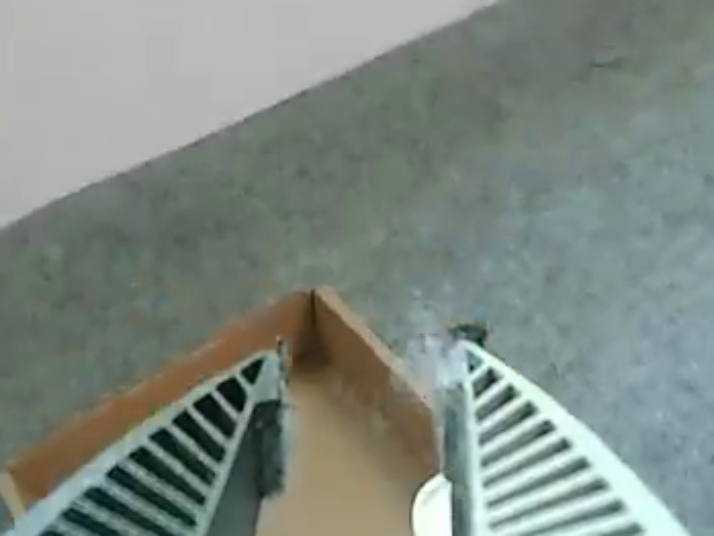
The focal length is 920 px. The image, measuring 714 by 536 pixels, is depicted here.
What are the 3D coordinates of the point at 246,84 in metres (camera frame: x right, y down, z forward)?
(-0.065, -0.109, 0.541)

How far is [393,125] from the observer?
1.776ft

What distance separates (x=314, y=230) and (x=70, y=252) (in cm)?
13.1

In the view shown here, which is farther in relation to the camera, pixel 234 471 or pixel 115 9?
pixel 115 9

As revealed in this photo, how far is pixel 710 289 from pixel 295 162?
0.744ft

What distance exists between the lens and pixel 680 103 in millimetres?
539

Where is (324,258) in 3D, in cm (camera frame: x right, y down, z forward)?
(-1.7, -0.5, 47.1)

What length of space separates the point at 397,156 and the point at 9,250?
0.721 ft

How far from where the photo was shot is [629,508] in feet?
0.313

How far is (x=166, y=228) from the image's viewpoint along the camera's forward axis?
1.623 ft

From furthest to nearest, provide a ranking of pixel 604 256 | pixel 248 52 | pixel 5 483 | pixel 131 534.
pixel 248 52
pixel 604 256
pixel 5 483
pixel 131 534

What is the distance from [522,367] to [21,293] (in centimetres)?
25.3

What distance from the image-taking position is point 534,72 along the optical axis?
56.7 cm

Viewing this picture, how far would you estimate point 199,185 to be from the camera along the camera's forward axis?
0.515 m

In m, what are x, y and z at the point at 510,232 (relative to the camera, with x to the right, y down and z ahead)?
(0.078, -0.018, 0.477)

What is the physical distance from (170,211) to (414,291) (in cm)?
14.6

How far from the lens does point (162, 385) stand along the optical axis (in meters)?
0.381

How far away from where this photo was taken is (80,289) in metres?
0.468

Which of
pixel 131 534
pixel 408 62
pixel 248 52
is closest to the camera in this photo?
pixel 131 534

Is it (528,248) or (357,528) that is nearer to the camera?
(357,528)

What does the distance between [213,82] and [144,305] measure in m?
0.145

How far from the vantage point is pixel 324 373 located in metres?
0.419

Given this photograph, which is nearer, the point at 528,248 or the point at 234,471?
the point at 234,471
